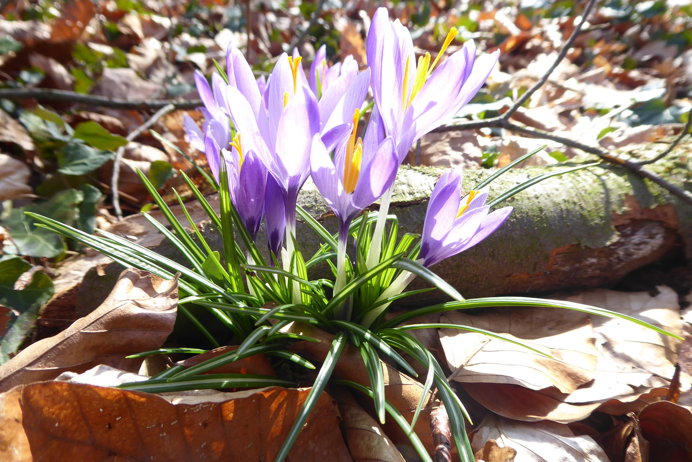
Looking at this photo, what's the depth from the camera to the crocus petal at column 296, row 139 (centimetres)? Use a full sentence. The z-distance from the camera to the crocus petal at column 296, row 139 is 16.9 centimetres.
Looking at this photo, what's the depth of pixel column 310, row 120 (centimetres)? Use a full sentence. The z-distance from the camera to pixel column 310, row 120 is 16.7 centimetres.
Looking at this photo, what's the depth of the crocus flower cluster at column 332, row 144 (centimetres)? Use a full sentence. The z-distance from the camera to the crocus flower cluster at column 332, row 144 is 17.6 centimetres.
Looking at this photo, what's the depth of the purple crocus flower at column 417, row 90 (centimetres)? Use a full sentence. The z-distance from the camera to the purple crocus flower at column 417, row 90 is 17.8 centimetres.
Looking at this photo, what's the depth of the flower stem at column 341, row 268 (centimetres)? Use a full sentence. The z-distance from the camera to the flower stem at column 341, row 268 is 20.2 centimetres.
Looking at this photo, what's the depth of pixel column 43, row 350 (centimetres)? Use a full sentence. The z-distance from the camera to pixel column 43, row 350 is 20.6 centimetres.
